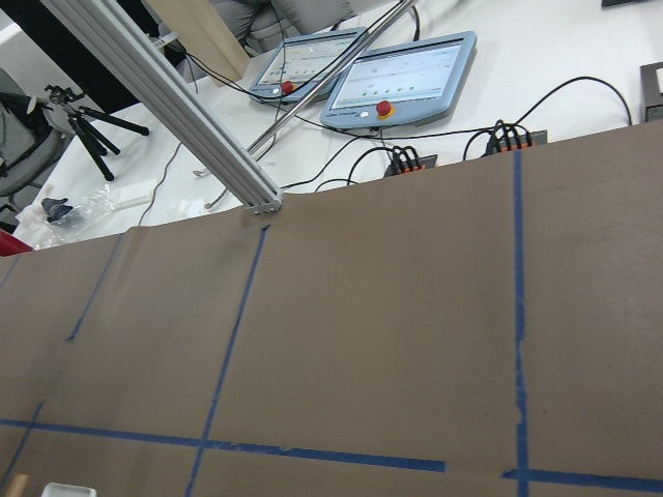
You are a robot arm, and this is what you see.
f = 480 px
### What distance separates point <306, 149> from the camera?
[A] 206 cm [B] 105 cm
[B] 105 cm

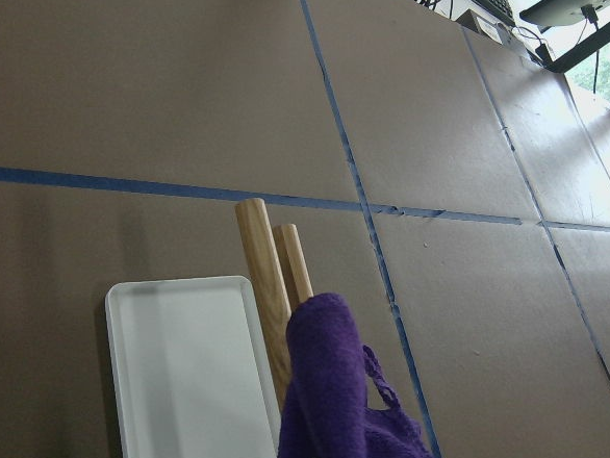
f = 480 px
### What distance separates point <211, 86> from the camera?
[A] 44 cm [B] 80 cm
[A] 44 cm

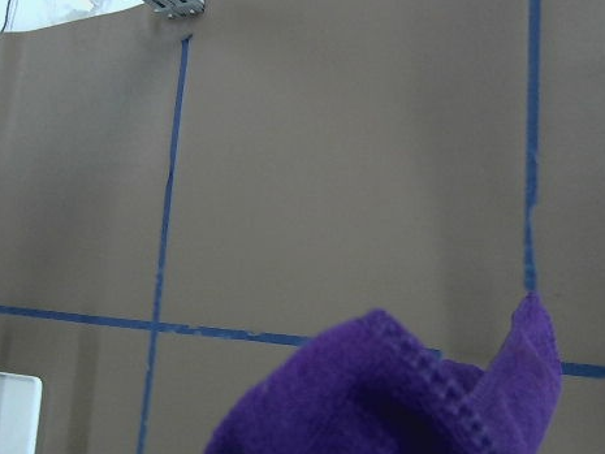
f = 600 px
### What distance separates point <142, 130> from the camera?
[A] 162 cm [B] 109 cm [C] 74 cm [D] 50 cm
[C] 74 cm

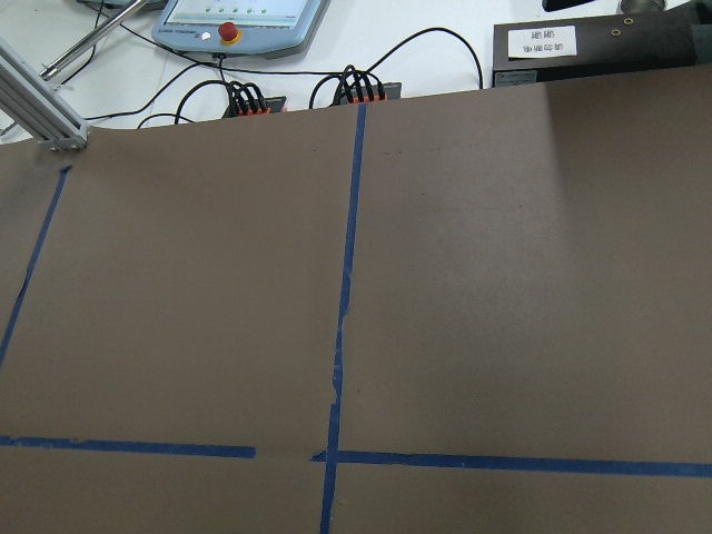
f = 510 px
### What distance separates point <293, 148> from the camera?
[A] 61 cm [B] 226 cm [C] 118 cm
[A] 61 cm

